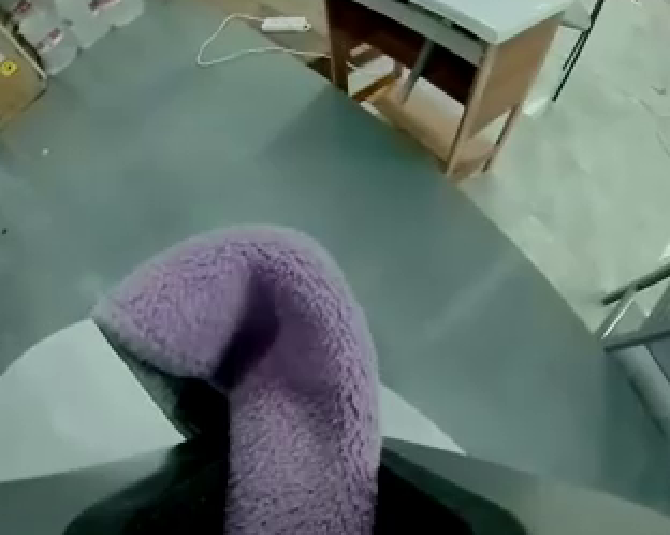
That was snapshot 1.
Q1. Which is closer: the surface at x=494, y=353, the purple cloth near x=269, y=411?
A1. The purple cloth near x=269, y=411.

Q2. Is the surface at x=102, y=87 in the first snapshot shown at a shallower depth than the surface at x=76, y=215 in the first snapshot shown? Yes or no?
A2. No.

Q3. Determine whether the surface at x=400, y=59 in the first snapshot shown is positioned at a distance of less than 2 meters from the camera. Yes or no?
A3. Yes.

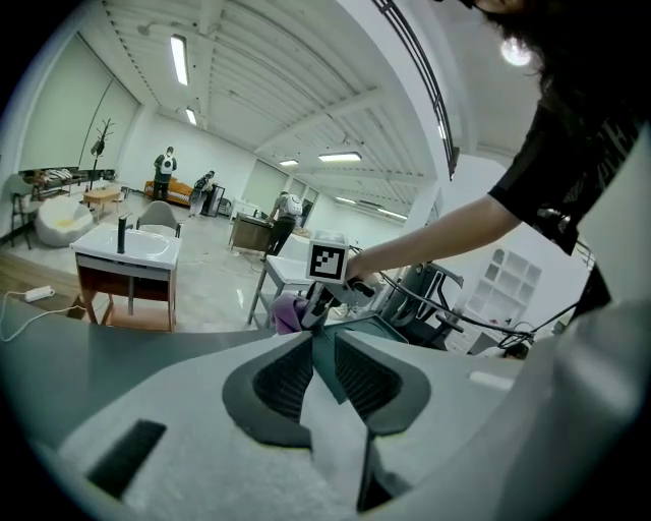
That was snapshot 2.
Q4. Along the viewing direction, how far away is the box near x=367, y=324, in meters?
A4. 0.426 meters.

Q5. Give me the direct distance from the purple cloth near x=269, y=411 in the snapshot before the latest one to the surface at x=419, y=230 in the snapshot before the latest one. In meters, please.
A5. 0.904 meters.

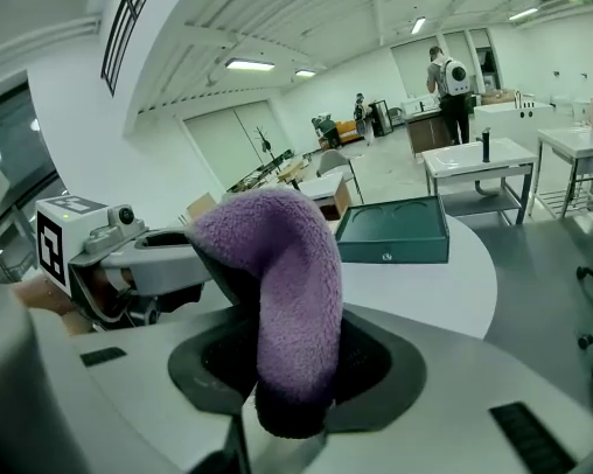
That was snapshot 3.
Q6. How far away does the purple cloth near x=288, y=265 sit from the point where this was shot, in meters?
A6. 0.076 meters.

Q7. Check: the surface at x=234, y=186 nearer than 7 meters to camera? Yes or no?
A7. Yes.

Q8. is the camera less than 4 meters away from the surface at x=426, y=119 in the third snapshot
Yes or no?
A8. Yes.

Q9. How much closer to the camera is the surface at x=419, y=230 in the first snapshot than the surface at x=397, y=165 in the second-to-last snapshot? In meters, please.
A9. 1.716 meters.

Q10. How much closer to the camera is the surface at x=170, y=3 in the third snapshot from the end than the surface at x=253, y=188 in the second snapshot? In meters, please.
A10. 3.252 meters.

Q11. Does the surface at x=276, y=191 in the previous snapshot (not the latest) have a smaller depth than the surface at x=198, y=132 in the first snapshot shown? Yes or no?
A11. No.

